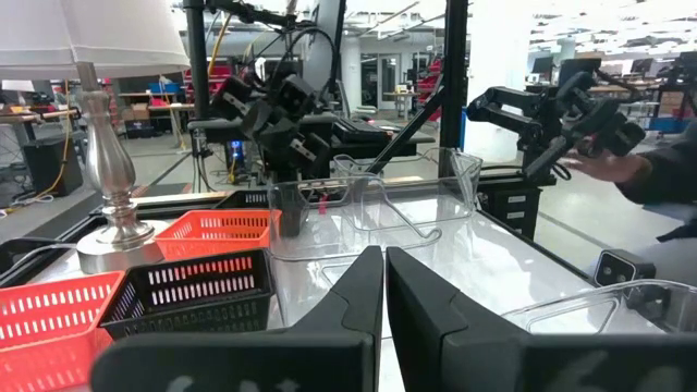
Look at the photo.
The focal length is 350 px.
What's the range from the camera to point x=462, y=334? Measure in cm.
Approx. 5.7 cm.

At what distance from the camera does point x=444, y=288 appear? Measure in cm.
Approx. 7.5 cm.

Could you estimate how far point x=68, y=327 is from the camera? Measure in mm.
Approx. 358 mm.

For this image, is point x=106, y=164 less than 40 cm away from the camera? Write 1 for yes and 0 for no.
0

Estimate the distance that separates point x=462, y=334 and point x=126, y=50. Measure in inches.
Approx. 20.9 in.

